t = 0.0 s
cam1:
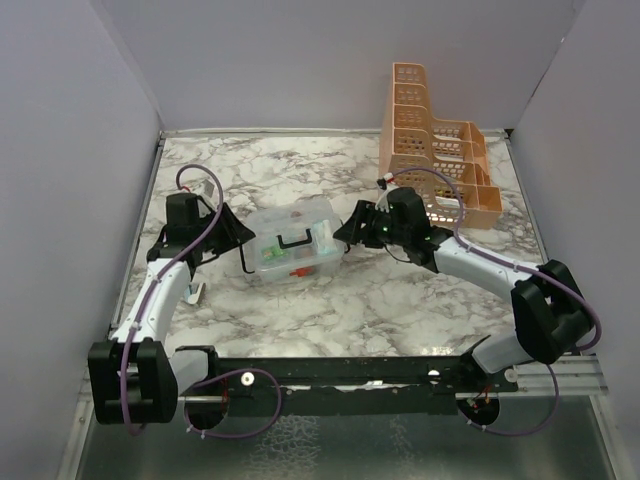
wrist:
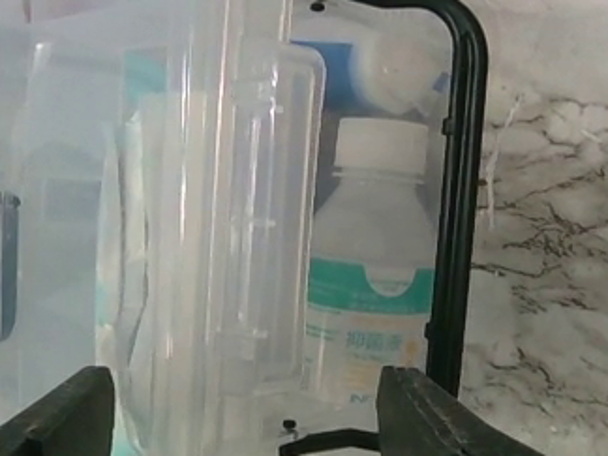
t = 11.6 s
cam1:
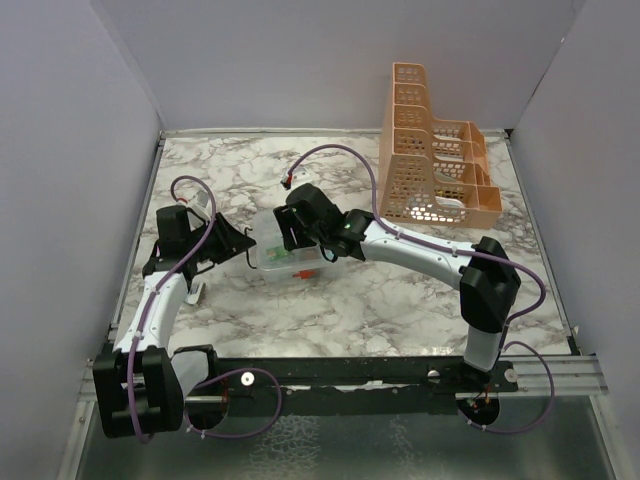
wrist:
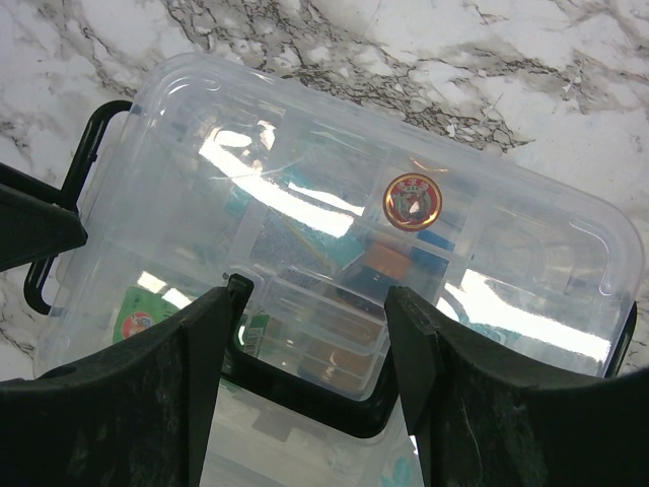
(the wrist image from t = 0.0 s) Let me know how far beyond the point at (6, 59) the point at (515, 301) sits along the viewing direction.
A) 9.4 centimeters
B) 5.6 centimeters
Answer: B
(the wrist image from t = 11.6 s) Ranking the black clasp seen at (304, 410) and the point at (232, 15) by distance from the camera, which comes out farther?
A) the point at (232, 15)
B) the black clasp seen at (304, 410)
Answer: A
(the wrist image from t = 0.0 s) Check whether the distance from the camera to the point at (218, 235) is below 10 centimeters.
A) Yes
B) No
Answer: B
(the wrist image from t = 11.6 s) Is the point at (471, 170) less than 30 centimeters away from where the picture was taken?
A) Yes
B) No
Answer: A
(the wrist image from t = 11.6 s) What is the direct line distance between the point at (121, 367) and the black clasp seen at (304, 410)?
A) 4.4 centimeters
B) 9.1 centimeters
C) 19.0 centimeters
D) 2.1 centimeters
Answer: B
